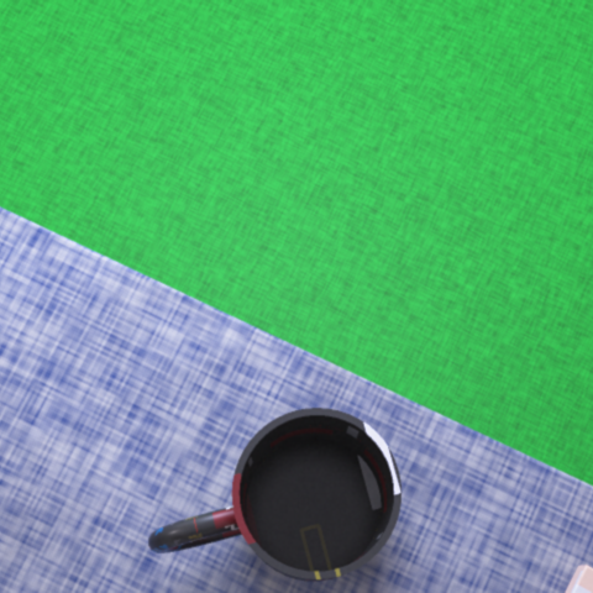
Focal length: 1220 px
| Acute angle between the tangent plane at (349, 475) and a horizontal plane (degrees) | 0 degrees |
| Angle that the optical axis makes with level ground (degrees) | 76 degrees |
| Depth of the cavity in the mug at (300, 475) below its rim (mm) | 76 mm |
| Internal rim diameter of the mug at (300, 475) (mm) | 64 mm |
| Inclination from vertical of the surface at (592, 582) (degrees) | 90 degrees |
